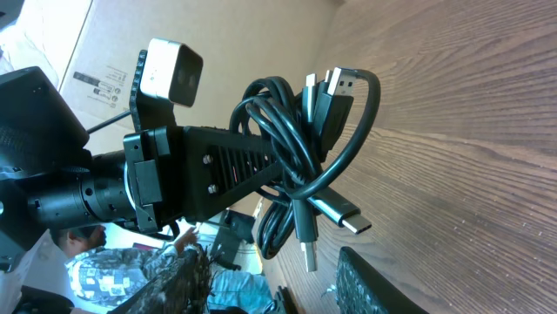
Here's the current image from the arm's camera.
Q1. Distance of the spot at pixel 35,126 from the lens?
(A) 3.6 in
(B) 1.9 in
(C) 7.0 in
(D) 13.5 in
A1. (C) 7.0 in

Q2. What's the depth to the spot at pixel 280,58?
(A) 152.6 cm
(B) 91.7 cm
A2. (B) 91.7 cm

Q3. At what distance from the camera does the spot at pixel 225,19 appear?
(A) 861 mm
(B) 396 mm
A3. (A) 861 mm

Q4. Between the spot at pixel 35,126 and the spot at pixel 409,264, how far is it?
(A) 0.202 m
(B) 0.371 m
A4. (B) 0.371 m

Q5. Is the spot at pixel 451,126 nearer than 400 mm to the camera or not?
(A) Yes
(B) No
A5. (A) Yes

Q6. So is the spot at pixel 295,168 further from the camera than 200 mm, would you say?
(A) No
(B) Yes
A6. (A) No

